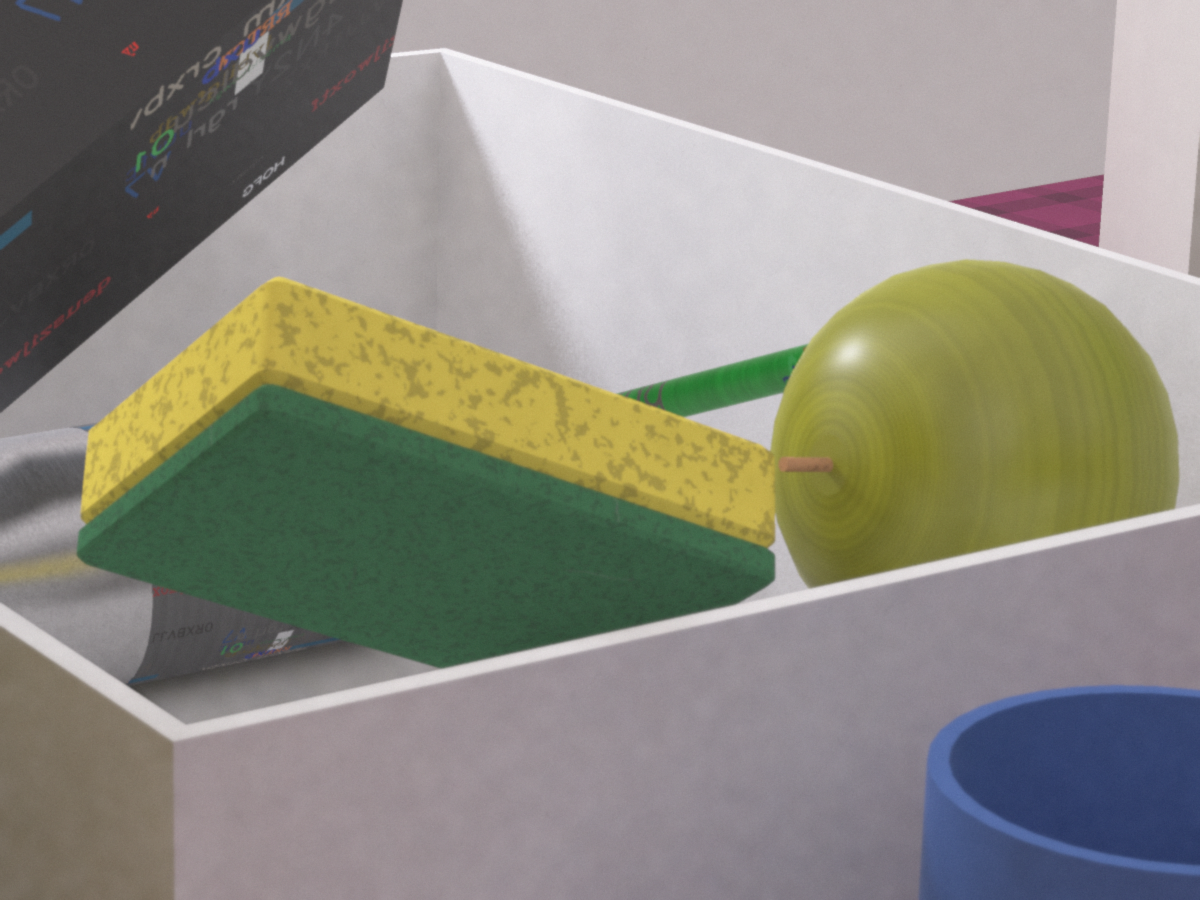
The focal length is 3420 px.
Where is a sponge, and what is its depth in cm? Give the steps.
Location: (417, 488)
Edge pixels: (122, 402), (760, 589)
Span in the image = √((760 - 122)² + (589 - 402)²) = 665 px
True span ≈ 11.0 cm
Distance from the camera = focal length × true span / span in the image = 3420 × 11.0 / 665 = 56.6 cm
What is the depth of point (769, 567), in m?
0.567
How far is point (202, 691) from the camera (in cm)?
78.5
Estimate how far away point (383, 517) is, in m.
0.550
